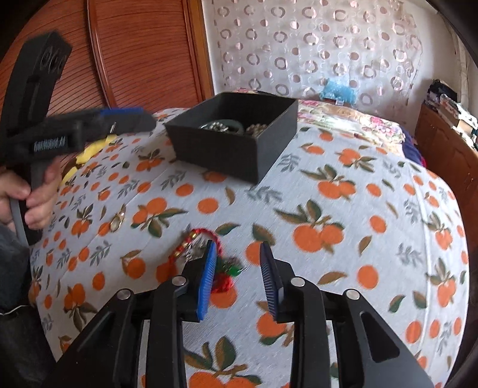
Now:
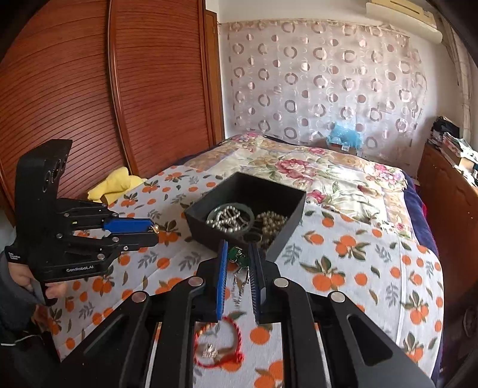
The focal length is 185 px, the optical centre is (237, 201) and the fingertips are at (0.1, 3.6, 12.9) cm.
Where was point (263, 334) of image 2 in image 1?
[256, 251]
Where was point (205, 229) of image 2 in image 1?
[191, 140]
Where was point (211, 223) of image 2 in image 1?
[197, 128]
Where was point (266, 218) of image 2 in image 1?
[257, 129]
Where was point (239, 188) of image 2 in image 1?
[226, 103]
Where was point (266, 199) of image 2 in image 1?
[256, 115]
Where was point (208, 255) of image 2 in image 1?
[194, 170]
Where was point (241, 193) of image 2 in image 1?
[229, 110]
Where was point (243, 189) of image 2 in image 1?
[229, 104]
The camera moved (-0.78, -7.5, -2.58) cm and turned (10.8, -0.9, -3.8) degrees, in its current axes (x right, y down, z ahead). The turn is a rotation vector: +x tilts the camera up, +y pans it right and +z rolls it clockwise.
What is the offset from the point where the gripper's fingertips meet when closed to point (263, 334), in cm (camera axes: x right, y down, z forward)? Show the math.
Match in image 1: (256, 251)
Lens distortion: too large to triangulate
Depth by eye ≈ 15.6 cm
Right of the camera ≈ 2.7 cm
Down from the camera ≈ 14.0 cm
From the fingertips = (right, down, depth) − fingertips = (2.7, 14.0, 15.6) − (0.1, 3.6, 12.9) = (2.6, 10.4, 2.7) cm
Between the fingers? no
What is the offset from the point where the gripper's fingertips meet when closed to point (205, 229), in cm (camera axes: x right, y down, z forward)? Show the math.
Match in image 1: (191, 140)
Lens distortion: too large to triangulate
Depth by eye ≈ 23.0 cm
Right of the camera ≈ -4.2 cm
Down from the camera ≈ 3.6 cm
From the fingertips = (right, down, depth) − fingertips = (-4.2, 3.6, 23.0) − (0.1, 3.6, 12.9) = (-4.3, 0.0, 10.1) cm
Between the fingers? no
